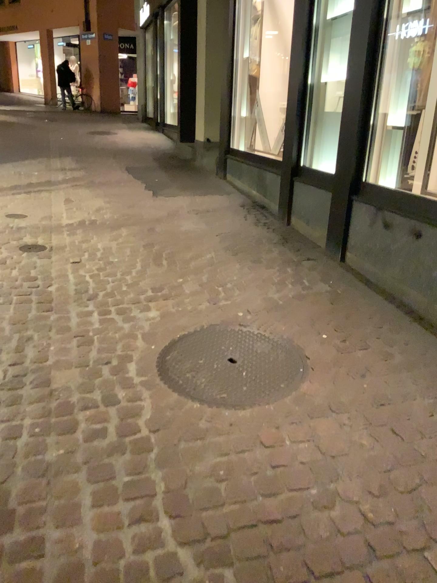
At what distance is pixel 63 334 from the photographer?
8.26ft

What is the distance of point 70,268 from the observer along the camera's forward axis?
335cm

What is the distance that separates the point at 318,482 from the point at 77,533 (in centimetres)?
79

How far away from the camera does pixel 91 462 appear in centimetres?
172

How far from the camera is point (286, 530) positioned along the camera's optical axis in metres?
1.48

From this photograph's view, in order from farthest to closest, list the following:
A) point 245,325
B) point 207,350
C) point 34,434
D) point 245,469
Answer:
point 245,325 → point 207,350 → point 34,434 → point 245,469

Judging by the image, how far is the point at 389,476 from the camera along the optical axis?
1681 millimetres

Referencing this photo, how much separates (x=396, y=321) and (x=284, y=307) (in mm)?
641

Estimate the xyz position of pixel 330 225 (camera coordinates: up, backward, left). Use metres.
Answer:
(0.46, -3.77, -0.87)

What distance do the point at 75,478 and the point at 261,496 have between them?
634mm

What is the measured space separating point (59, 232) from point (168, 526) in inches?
122

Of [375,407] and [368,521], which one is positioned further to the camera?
[375,407]

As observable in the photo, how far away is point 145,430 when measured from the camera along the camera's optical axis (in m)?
1.88

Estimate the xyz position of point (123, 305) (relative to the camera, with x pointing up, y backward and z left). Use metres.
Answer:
(-0.12, -2.86, 0.56)

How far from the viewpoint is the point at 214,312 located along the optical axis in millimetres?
2830

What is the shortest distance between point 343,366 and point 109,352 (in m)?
1.14

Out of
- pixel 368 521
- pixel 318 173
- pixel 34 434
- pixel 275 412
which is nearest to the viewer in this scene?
pixel 368 521

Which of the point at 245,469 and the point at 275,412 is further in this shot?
the point at 275,412

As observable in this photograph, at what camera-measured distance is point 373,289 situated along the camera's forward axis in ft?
10.4

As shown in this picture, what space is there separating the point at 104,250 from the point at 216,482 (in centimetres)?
243

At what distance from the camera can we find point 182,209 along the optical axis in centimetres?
490

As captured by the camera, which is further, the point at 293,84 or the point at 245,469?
the point at 293,84

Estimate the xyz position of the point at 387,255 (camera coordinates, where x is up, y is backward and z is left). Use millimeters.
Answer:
(191, -3082, -1078)
